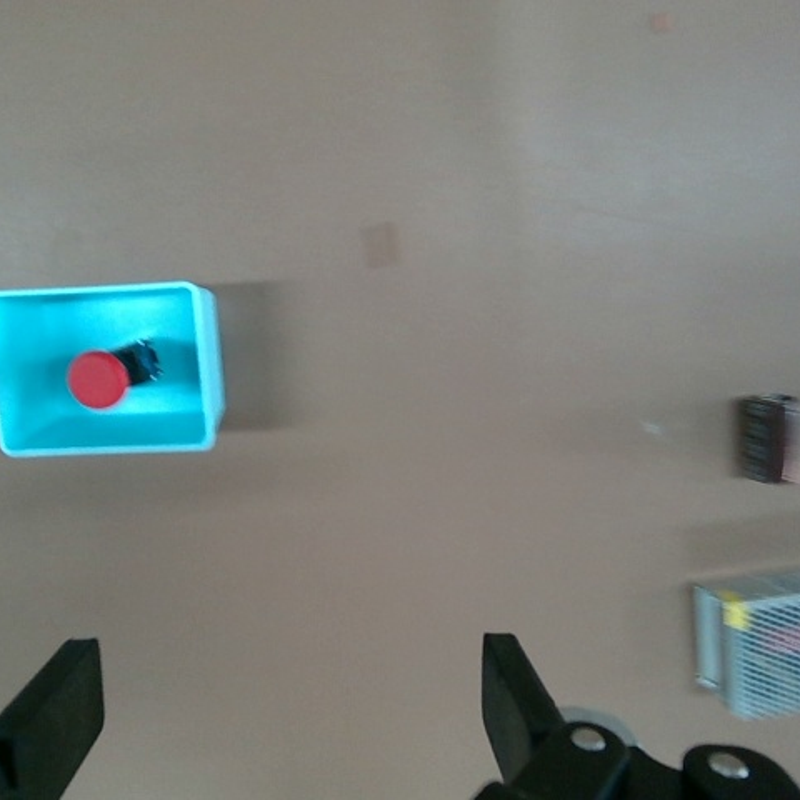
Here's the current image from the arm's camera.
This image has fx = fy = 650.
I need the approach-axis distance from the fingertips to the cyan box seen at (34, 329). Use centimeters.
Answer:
30.6 centimeters
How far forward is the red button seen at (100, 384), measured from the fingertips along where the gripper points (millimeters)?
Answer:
249 millimeters
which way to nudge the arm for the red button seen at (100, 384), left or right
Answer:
left
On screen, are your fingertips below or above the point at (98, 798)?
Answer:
above
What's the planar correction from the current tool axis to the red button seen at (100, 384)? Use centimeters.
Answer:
left by 14.0 centimeters, up by 5.5 centimeters
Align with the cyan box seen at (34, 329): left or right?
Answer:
left
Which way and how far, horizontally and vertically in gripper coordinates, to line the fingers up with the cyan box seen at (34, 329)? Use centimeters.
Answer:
left by 20.7 centimeters, up by 9.2 centimeters
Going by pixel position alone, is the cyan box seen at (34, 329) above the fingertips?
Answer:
yes
